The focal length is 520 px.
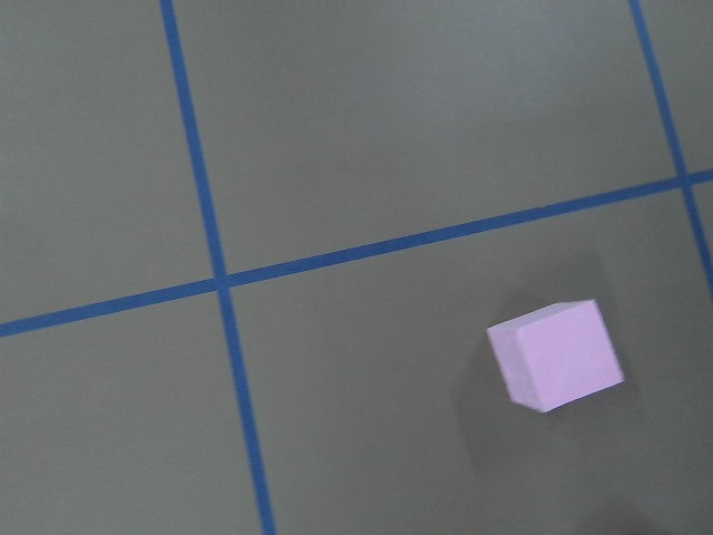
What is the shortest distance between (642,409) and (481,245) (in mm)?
184

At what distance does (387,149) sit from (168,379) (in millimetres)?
248

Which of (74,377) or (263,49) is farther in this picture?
(263,49)

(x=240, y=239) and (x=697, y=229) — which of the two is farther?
(x=697, y=229)

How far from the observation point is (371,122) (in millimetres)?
422

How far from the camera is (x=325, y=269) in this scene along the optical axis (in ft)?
1.340

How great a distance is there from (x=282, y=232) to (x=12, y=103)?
234 mm

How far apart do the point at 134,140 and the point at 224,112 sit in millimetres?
74

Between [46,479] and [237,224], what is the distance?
23.6 cm

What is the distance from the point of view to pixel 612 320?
1.379 ft

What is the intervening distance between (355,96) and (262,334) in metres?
0.207

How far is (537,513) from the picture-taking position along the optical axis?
401 millimetres

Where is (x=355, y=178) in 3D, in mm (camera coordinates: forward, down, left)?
(417, -73, 1)

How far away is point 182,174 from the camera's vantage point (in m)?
0.407

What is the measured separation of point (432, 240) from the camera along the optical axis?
0.416 meters

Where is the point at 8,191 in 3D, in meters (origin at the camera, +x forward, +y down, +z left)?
(0.397, -0.061, 0.268)

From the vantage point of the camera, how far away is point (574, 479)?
1.331ft

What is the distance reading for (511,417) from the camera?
1.335 ft

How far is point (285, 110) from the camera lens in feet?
1.371

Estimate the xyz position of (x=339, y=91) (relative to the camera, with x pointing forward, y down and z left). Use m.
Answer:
(0.422, -0.145, 0.014)

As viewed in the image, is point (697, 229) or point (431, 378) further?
point (697, 229)
